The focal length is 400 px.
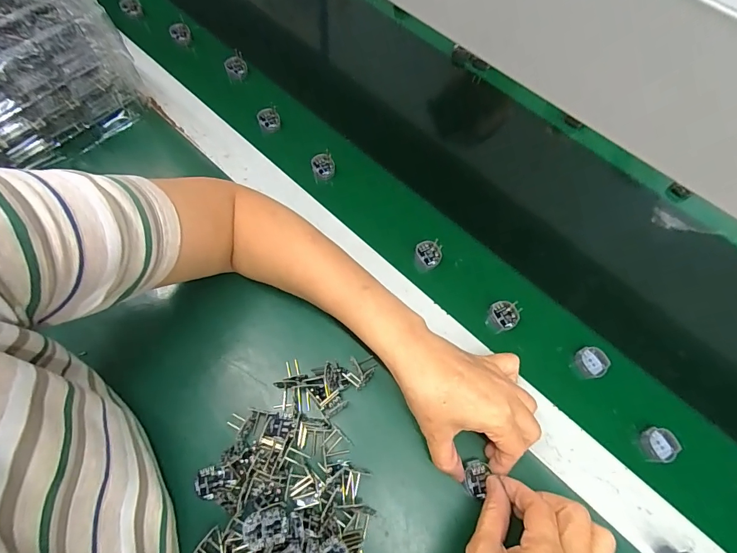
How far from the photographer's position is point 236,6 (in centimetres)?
116.7

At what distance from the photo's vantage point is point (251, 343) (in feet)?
1.246

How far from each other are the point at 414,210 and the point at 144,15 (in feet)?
1.632

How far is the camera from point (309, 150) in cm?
47.4

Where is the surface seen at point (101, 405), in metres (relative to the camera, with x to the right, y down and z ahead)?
(-0.178, 0.086, 0.267)

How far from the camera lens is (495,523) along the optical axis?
0.289m

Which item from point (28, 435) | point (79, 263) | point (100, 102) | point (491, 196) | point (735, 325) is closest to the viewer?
point (28, 435)

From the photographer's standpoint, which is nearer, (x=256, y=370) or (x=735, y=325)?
(x=256, y=370)

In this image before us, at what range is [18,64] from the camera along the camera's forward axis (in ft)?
1.286

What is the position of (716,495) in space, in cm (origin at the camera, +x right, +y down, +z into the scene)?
(31.7, 20.0, 36.5)

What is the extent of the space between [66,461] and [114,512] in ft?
0.178

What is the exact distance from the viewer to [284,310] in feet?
1.279

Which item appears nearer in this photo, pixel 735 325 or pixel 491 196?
pixel 735 325

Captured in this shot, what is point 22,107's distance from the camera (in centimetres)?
40.7

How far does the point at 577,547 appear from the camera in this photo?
26.5 centimetres

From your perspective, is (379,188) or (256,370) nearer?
(256,370)

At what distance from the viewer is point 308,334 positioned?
384 mm

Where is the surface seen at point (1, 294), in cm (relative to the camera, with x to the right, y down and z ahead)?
(-18.9, 0.9, 20.6)

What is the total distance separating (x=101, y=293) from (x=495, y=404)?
0.936 feet

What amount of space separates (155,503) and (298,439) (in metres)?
0.112

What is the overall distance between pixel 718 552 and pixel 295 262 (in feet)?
1.366

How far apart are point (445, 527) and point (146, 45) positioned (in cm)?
70.4

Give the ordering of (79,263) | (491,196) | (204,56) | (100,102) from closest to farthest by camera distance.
(79,263) → (100,102) → (204,56) → (491,196)
